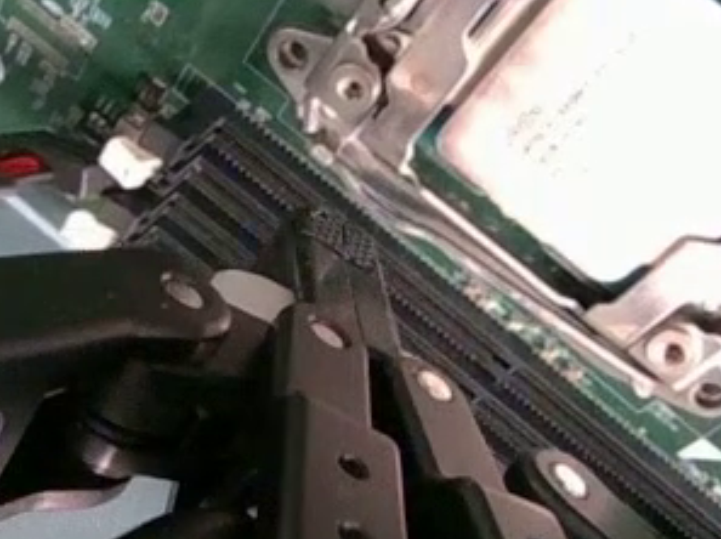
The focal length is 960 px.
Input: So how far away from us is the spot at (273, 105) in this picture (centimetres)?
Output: About 17.8 centimetres.
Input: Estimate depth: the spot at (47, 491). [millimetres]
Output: About 103 millimetres.
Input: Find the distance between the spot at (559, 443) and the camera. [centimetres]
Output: About 18.9 centimetres.
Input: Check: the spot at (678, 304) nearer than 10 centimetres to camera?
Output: No.
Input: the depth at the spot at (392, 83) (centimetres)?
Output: About 16.0 centimetres.
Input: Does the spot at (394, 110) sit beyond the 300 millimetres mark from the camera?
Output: No.
